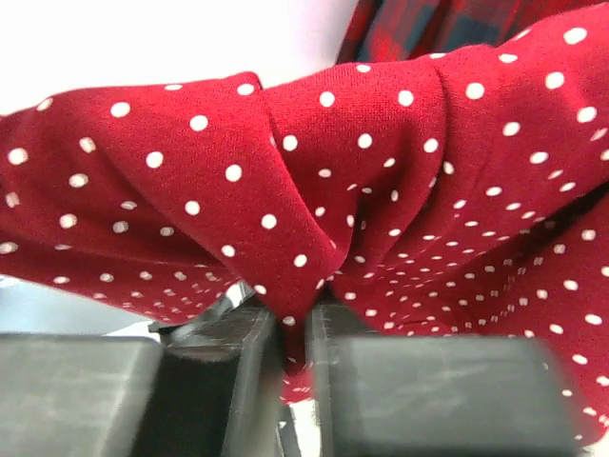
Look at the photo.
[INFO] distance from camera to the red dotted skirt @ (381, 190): 9.4 centimetres.
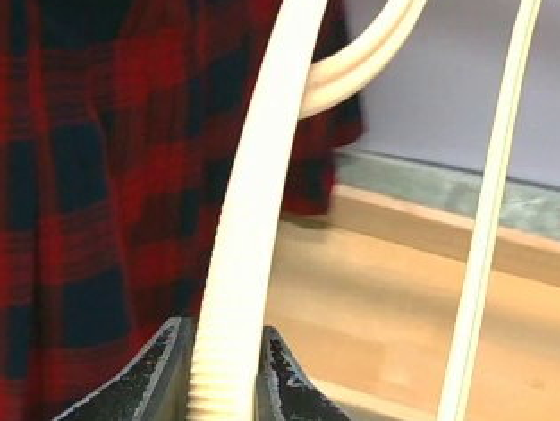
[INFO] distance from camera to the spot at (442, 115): 78.4 centimetres.
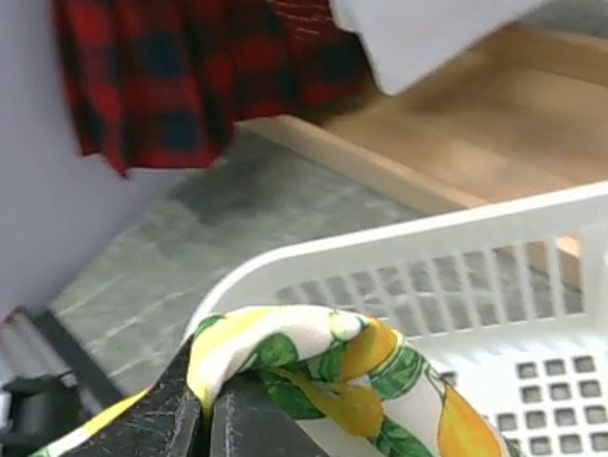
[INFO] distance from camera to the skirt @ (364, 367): 13.1 centimetres.
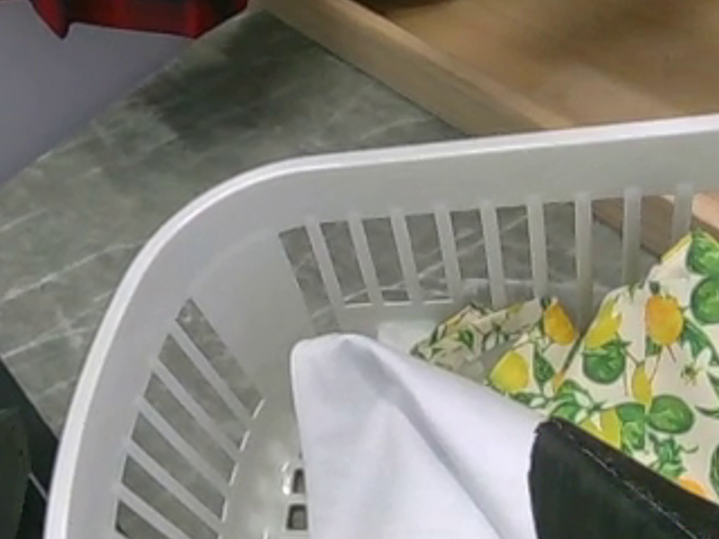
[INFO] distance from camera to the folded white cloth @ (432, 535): 36.2 centimetres.
